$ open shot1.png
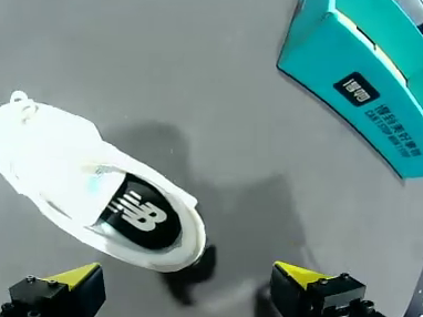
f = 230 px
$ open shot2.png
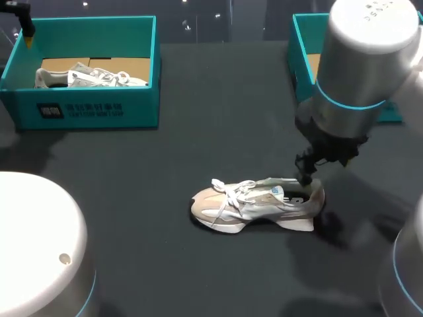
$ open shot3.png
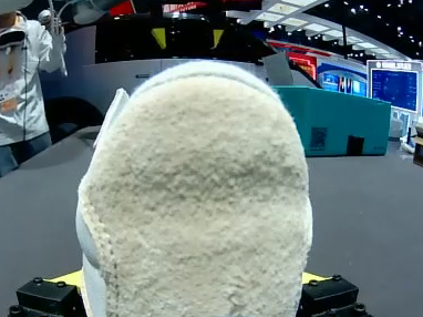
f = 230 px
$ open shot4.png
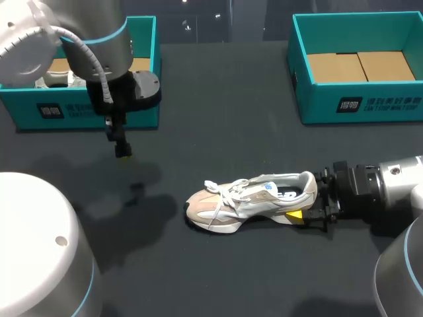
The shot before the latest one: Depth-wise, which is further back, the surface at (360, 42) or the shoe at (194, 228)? The surface at (360, 42).
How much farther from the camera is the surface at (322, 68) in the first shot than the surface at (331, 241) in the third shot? 10.3 cm.
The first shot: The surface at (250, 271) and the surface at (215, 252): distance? 5.8 cm.
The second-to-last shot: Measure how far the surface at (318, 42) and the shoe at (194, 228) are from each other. 719.5 cm.
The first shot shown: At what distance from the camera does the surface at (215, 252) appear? 27.1 cm.
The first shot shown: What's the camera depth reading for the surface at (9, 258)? 20.1 cm.
